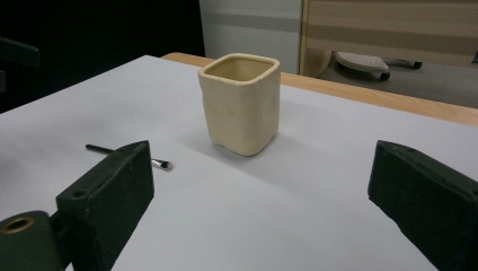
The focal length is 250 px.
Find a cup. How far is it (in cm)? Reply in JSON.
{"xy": [242, 104], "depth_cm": 26.7}
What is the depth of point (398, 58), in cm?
126.7
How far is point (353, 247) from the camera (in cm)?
21.6
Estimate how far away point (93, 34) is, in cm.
123.7
